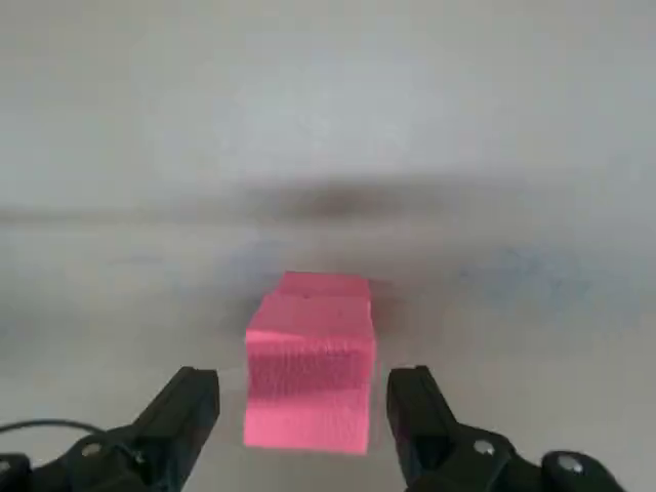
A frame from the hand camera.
What's the actual width across the red block? (in m) Leave out the unit.
Answer: 0.059
Say the depth of the red block. (in m) Leave out the unit.
Answer: 0.183
